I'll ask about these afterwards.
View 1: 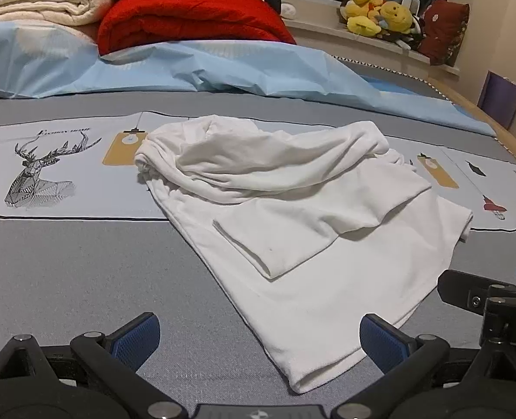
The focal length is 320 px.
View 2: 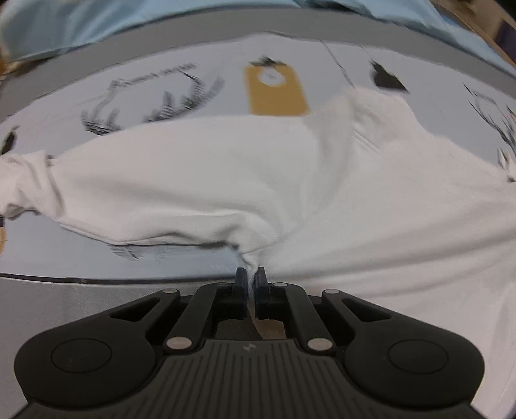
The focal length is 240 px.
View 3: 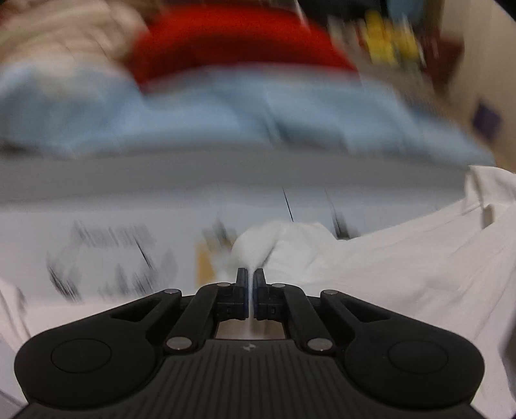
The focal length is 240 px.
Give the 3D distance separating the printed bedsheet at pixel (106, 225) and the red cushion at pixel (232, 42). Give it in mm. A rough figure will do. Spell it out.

four hundred nineteen millimetres

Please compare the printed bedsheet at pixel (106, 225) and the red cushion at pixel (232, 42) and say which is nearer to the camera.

the printed bedsheet

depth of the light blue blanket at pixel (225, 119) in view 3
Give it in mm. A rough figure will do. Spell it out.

four hundred eighty-nine millimetres

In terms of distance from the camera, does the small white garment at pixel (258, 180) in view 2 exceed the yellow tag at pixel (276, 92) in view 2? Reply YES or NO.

NO

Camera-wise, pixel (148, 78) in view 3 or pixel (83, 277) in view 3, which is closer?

pixel (83, 277) in view 3

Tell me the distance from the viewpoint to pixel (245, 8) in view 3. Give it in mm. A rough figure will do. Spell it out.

four hundred thirty-two millimetres

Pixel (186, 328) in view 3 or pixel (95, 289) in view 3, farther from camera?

pixel (95, 289) in view 3

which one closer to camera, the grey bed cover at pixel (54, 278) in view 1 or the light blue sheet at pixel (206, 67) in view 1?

the grey bed cover

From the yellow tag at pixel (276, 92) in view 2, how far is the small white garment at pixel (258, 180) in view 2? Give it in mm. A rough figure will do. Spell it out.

one hundred thirty-five millimetres

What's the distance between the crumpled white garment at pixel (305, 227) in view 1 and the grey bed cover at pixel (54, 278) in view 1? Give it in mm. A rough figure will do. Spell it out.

three hundred seven millimetres

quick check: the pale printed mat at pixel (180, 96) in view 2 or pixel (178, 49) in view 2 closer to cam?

the pale printed mat at pixel (180, 96) in view 2

